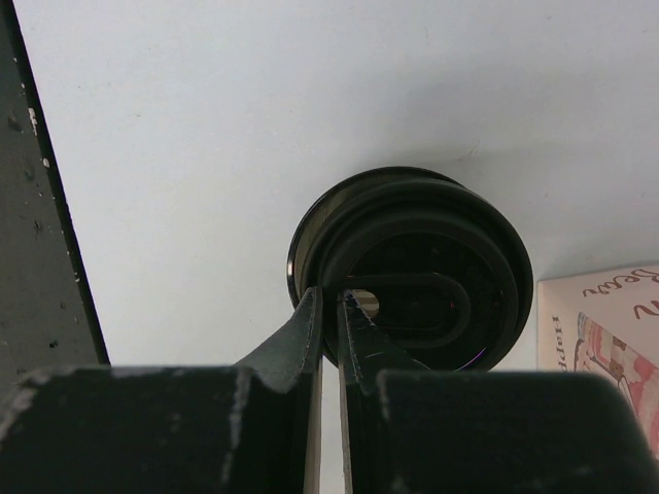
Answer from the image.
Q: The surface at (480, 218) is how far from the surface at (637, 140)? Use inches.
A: About 6.5 inches.
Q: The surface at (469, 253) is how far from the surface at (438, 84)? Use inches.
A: About 5.1 inches.
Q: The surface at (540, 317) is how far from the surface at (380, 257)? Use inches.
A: About 7.1 inches.
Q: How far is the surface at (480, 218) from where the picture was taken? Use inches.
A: About 5.7 inches.
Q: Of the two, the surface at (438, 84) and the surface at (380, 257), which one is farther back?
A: The surface at (438, 84).
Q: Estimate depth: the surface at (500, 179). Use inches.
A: About 9.6 inches.
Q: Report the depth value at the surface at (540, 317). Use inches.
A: About 10.6 inches.
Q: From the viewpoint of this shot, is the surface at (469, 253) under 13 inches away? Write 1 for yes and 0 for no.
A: 1
